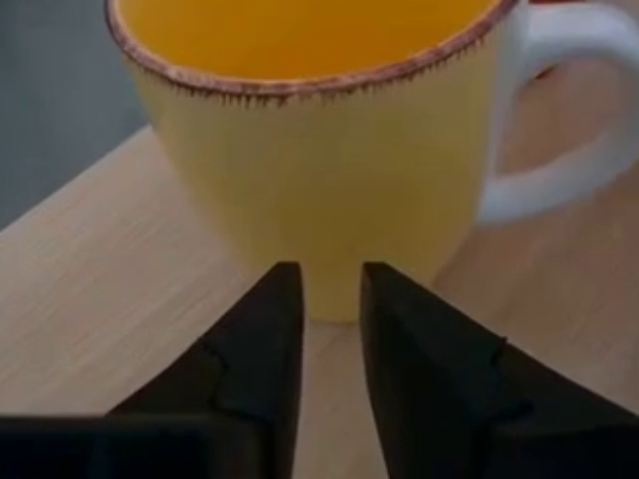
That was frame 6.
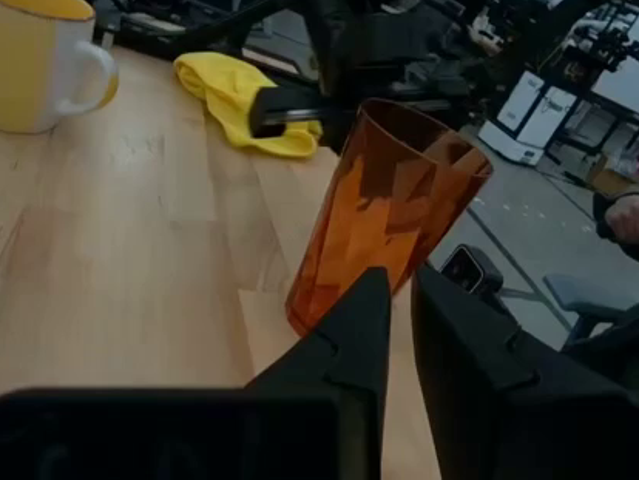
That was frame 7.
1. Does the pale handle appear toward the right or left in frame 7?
left
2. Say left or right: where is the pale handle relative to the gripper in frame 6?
right
